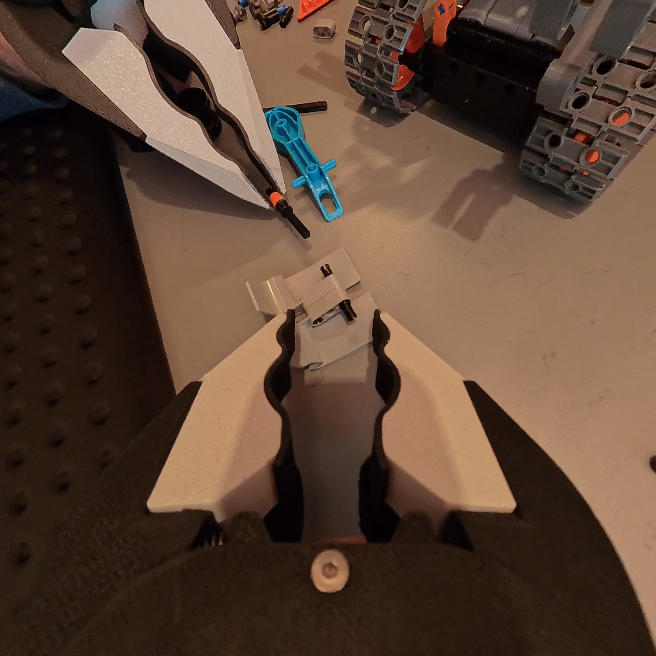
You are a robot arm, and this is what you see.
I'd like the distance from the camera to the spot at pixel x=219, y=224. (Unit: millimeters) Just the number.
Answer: 212
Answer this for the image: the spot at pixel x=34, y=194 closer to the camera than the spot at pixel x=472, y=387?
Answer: Nope.
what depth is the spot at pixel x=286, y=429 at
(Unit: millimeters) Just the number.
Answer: 77
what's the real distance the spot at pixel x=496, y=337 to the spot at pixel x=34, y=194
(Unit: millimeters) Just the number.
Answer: 299
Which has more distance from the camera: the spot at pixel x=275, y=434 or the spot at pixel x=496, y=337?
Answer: spot at pixel x=496, y=337
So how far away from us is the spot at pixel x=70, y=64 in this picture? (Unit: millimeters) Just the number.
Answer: 149
